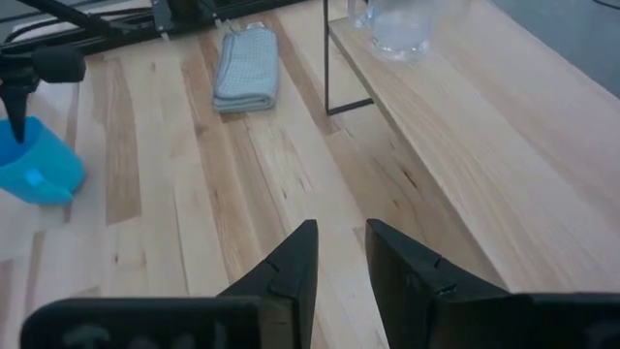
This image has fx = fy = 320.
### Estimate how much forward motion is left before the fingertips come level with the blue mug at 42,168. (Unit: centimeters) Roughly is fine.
Close to 26 centimeters.

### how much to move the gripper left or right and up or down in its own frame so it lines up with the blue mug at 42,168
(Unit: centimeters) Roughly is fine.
Move the gripper 33 centimeters to the left and 7 centimeters down.

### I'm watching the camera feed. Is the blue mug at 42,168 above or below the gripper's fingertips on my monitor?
In the image, the blue mug at 42,168 is above the gripper's fingertips.

